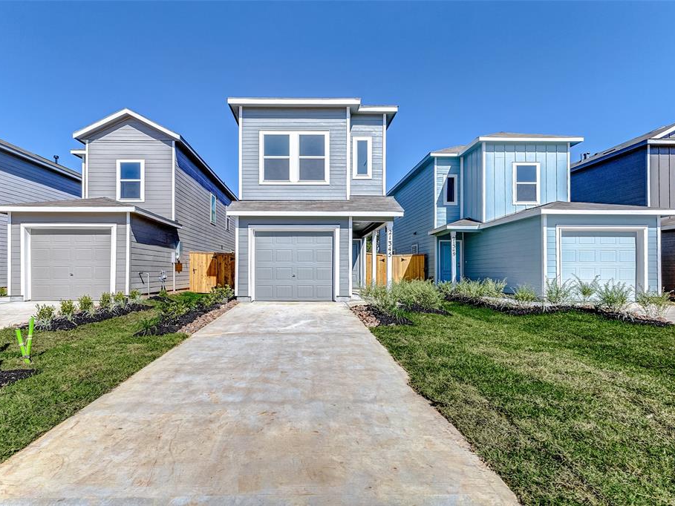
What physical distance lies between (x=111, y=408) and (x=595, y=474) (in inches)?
155

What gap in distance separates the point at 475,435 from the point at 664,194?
1682cm

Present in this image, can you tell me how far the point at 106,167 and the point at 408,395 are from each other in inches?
583

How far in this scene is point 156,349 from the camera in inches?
203

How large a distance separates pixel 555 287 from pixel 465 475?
9.11m

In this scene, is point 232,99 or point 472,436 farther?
point 232,99

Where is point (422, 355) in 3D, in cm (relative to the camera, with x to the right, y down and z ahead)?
(121, 148, 483)

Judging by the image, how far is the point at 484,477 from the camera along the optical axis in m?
2.21

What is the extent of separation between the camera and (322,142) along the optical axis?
37.0ft

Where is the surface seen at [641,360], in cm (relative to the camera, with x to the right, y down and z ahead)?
(422, 150, 474)

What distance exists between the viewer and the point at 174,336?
5.91 m

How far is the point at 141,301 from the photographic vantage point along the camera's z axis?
31.4ft

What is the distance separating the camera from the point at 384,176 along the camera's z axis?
12041 mm

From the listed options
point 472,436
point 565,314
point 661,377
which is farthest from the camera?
point 565,314

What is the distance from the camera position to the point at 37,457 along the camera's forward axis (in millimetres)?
2341

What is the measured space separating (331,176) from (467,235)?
7306mm

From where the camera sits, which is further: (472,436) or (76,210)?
(76,210)

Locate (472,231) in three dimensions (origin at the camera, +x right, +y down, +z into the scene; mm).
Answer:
(5499, -902, 13748)

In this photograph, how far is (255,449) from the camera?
248cm

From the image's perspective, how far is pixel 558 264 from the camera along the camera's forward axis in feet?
33.5

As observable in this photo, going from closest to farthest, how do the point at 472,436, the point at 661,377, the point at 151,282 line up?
the point at 472,436 → the point at 661,377 → the point at 151,282

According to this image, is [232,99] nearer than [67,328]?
No

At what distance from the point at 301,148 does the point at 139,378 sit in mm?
8919
